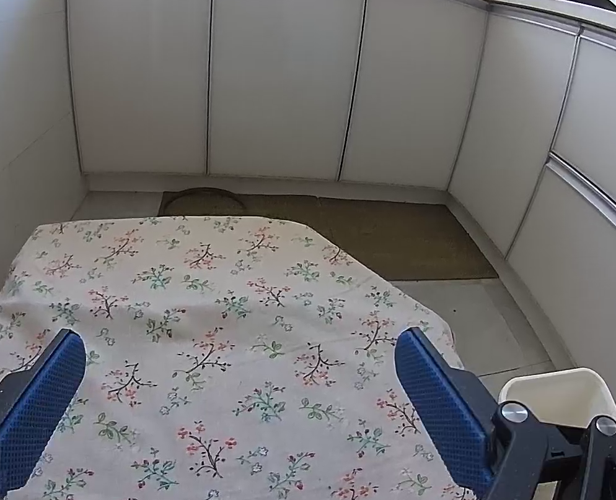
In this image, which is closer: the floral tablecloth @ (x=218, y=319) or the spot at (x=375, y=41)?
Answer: The floral tablecloth @ (x=218, y=319) is closer to the camera.
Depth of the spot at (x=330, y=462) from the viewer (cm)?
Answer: Depth: 31.5 centimeters.
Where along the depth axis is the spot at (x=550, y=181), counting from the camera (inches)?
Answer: The spot at (x=550, y=181) sits about 30.8 inches away.
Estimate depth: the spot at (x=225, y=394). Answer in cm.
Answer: Roughly 35.8 centimeters from the viewpoint.
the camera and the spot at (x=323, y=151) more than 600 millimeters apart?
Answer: yes
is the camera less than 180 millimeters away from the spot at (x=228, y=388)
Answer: no
